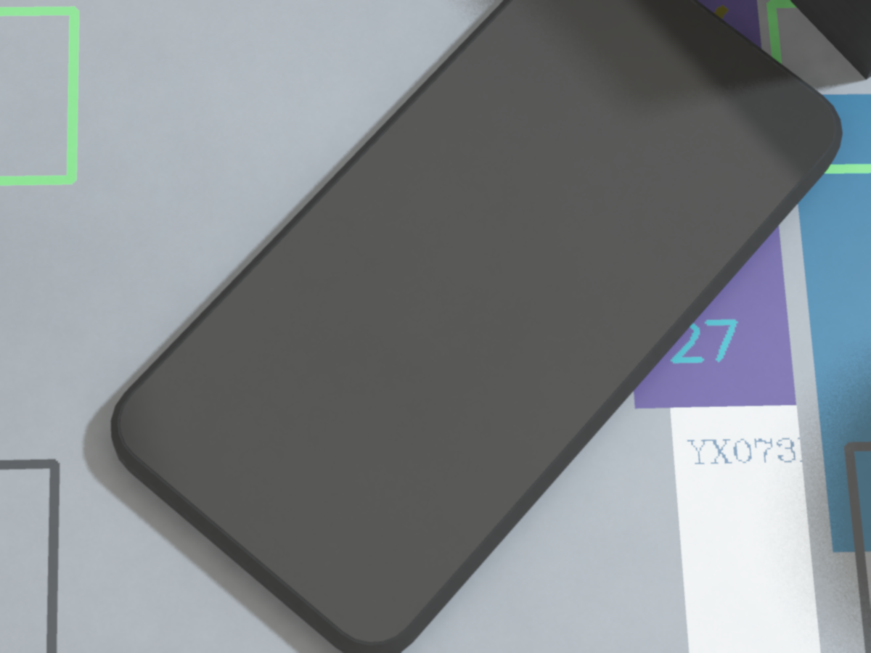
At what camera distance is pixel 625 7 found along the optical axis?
0.508 meters

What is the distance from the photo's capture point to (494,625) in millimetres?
468

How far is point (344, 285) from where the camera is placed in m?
0.482

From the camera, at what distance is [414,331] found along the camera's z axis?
0.480m

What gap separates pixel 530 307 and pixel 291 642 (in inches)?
3.18

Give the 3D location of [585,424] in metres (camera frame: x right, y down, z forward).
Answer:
(0.029, 0.019, 0.475)

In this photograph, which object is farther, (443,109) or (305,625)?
(443,109)

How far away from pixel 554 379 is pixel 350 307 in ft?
0.140

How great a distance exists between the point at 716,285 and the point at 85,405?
12.7 centimetres

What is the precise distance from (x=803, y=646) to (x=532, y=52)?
0.435ft

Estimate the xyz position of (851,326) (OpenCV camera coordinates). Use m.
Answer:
(0.084, 0.000, 0.494)

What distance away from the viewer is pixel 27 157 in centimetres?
49.8

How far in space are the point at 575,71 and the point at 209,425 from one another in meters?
0.107

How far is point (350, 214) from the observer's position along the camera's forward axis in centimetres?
48.8

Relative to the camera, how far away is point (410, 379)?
1.562ft

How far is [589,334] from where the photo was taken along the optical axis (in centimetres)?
48.1

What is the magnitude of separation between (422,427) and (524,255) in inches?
1.65

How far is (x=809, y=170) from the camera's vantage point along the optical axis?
1.630ft

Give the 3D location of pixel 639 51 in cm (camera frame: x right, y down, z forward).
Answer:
(4.2, -5.7, 50.5)
